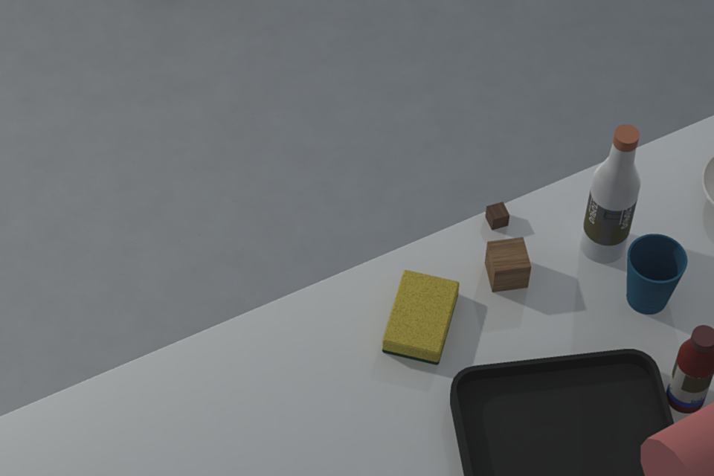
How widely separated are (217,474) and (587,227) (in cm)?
56.9

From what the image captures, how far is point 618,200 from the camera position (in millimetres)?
2183

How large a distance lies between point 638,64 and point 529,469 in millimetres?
1453

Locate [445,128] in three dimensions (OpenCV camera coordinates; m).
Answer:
(0.166, -0.205, 3.289)

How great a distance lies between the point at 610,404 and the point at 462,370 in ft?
0.610

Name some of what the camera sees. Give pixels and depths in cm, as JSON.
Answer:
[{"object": "block", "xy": [507, 264], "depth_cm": 223.4}, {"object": "bottle", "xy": [692, 371], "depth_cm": 208.8}]

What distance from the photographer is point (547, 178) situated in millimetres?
3224

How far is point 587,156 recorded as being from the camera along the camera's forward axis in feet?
10.679

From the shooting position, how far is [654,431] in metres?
2.147

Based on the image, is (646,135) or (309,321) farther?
(646,135)

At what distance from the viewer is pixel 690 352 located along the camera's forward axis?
2079 millimetres

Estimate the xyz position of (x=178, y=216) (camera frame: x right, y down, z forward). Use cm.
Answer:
(-32.1, -3.9, 316.2)

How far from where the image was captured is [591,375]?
7.190 feet

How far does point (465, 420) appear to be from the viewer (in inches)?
84.70

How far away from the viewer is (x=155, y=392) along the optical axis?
2172 mm

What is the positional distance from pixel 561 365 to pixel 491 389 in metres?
0.091

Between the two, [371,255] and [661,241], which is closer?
[661,241]

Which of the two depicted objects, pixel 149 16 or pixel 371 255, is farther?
pixel 149 16
